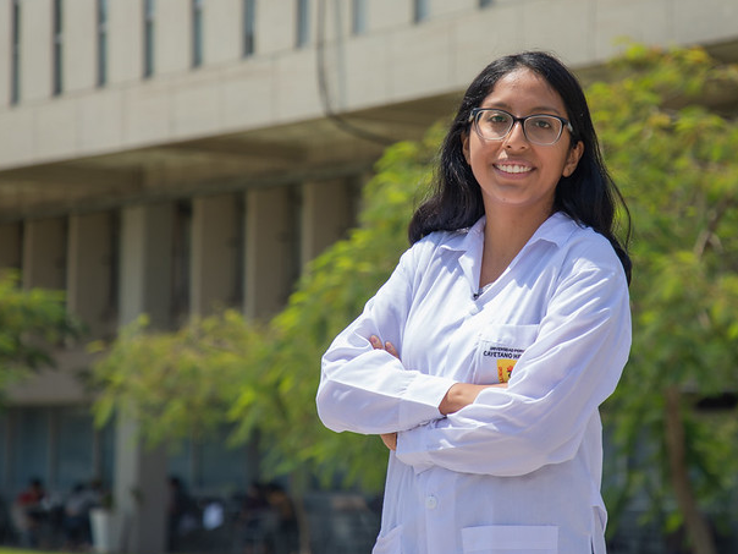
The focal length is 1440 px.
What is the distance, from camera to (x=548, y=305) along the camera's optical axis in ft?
9.61

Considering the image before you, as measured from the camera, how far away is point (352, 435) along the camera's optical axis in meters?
14.4

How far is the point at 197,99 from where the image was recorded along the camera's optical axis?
24.0m

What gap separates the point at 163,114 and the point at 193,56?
1.12m

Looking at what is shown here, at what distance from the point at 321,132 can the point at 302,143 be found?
1.34 m

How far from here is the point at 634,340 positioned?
39.2ft

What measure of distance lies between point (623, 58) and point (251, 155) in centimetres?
1227

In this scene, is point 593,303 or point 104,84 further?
point 104,84

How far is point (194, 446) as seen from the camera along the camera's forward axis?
97.7 feet

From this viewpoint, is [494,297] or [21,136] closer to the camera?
[494,297]

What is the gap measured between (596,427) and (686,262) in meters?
9.21

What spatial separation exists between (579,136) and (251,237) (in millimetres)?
24734

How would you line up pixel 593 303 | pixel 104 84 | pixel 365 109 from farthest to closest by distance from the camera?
pixel 104 84 → pixel 365 109 → pixel 593 303

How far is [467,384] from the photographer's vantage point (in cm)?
294

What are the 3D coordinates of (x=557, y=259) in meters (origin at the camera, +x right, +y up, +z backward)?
(0.39, 0.04, -2.95)

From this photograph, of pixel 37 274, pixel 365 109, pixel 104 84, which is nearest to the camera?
pixel 365 109

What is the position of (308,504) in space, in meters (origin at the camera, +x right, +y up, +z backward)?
(-1.13, -4.26, -27.00)

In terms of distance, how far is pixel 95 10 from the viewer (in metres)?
26.7

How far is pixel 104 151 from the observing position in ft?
83.5

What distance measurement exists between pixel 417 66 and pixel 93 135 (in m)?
7.47

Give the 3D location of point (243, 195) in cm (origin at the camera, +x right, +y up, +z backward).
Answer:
(-250, 164, -2881)

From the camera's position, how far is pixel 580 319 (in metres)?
2.83

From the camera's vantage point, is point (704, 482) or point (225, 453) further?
point (225, 453)
